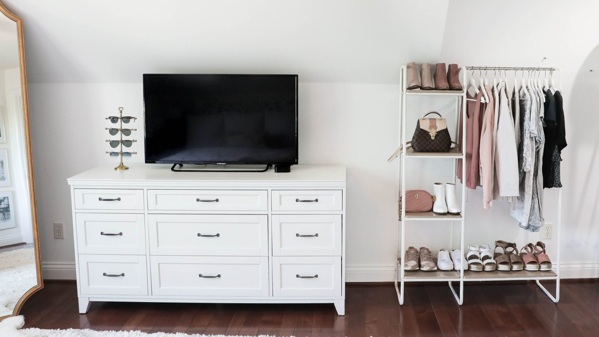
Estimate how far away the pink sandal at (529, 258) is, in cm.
308.4
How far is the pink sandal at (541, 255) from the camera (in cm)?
309.8
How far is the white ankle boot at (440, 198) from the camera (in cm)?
302.7
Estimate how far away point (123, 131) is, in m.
3.146
